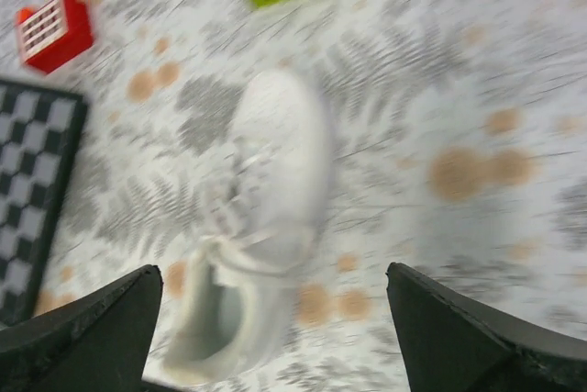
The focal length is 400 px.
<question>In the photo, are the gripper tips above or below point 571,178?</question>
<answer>below</answer>
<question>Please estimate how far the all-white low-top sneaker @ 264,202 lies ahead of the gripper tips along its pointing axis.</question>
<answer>15.0 centimetres</answer>
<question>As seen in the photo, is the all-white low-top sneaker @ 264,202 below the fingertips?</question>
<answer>no</answer>
